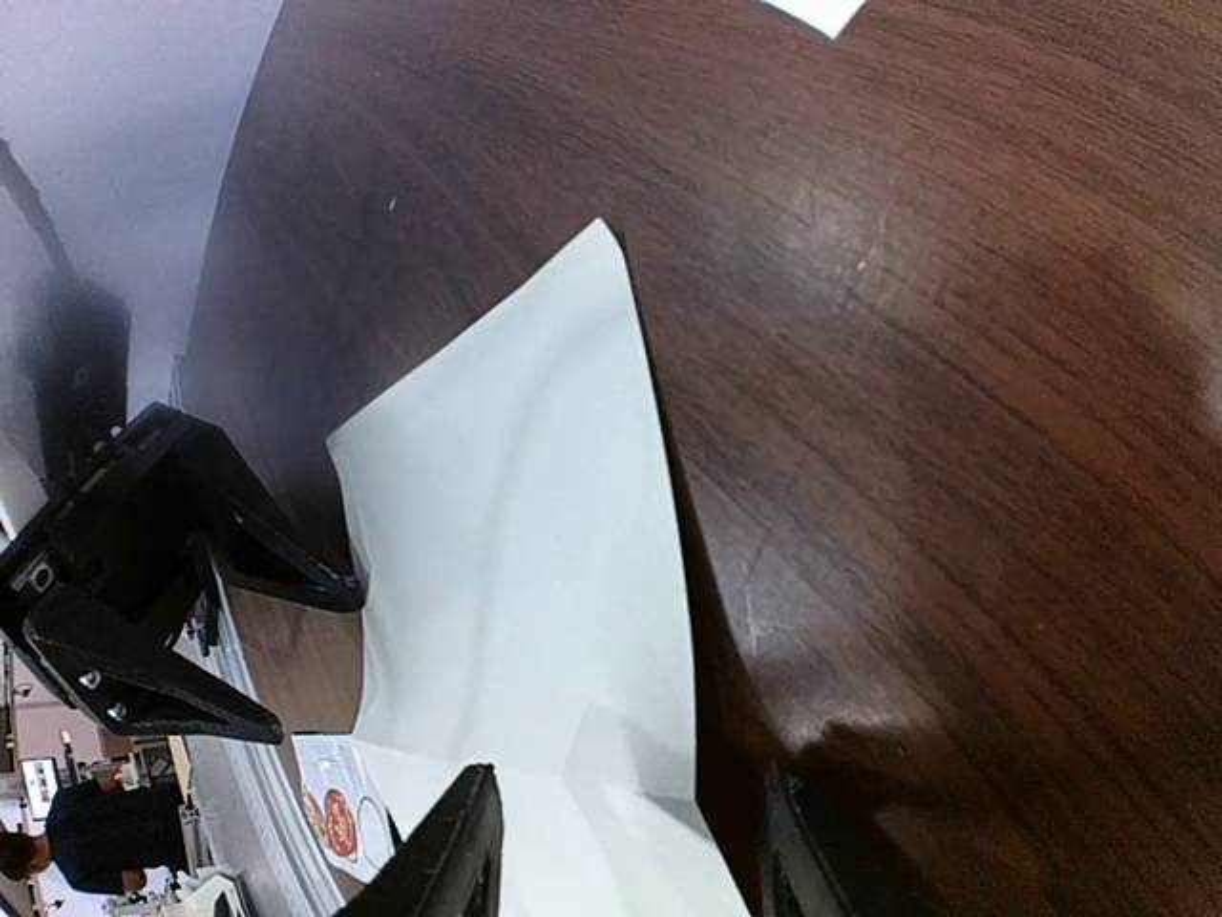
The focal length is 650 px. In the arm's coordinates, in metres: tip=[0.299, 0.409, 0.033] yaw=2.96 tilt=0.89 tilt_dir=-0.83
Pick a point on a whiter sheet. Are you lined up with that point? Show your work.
Whiter sheet: at (506, 482)
Going straight down, the gripper lands at: (701, 768)
Gap right in the picture ≈ -0.051 m
Gap up in the picture ≈ 0.053 m
Picture right, in the arm's axes = (cos(yaw), sin(yaw)) = (cos(2.96), sin(2.96)) = (-0.984, 0.181)
Picture up, in the arm's axes = (-sin(yaw), cos(yaw)) = (-0.181, -0.984)
Move = gap right * picture right + gap up * picture up = -0.051 * (-0.984, 0.181) + 0.053 * (-0.181, -0.984) = (0.041, -0.061) m
Target = tip + move = (0.299, 0.409) + (0.041, -0.061) = (0.340, 0.348) m
Distance to move = sqrt(0.041^2 + (-0.061)^2) = 0.073 m
Lined up (within 0.02 m)? 0.073 >= 0.02, so no
